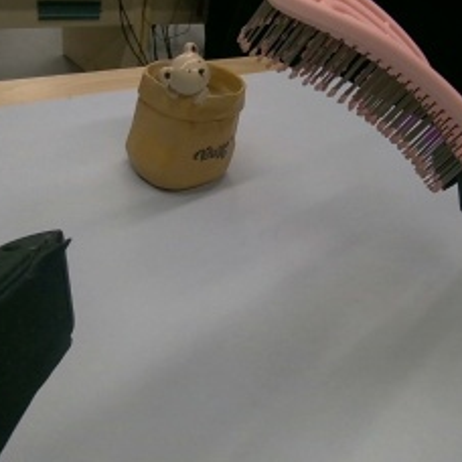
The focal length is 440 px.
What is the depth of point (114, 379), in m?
0.21
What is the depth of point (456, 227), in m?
0.38
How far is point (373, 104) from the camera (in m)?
0.17
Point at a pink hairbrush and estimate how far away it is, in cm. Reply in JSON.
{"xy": [319, 31], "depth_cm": 15.5}
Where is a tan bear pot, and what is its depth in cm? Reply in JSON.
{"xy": [181, 130], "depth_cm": 30.6}
